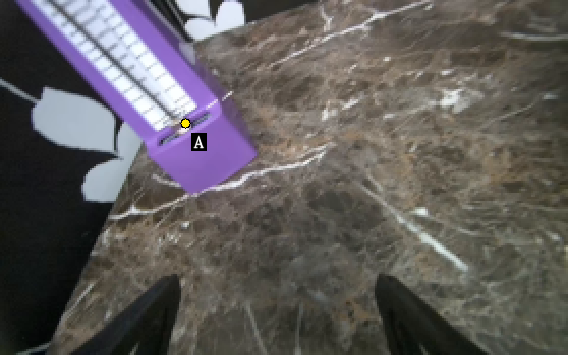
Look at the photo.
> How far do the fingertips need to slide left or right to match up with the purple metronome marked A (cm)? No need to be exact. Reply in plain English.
To line the gripper up with the purple metronome marked A, it needs to move 9 cm left.
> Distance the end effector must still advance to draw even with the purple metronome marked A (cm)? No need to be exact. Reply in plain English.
The purple metronome marked A lies ahead of the gripper tips, along the gripper axis, by 13 cm.
